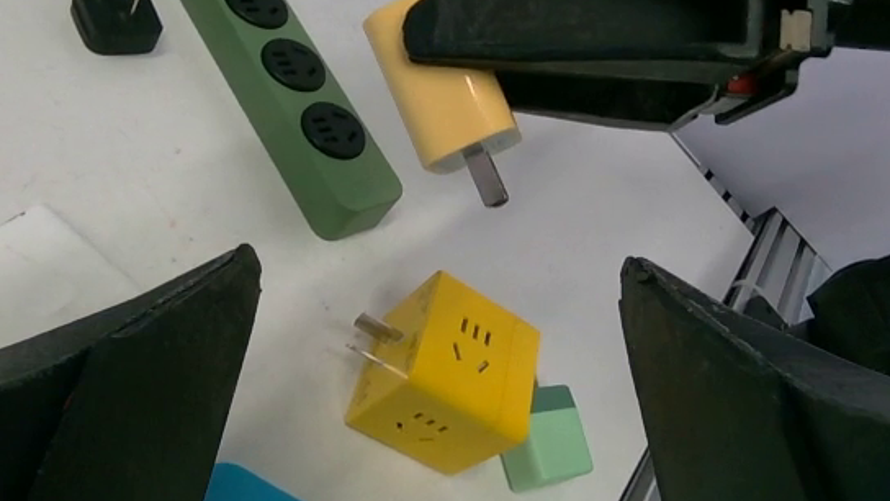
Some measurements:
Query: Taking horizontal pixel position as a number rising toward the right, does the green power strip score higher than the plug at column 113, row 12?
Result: Yes.
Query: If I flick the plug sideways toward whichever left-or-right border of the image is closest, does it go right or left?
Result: Left.
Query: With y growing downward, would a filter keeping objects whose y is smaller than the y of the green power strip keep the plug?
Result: Yes.
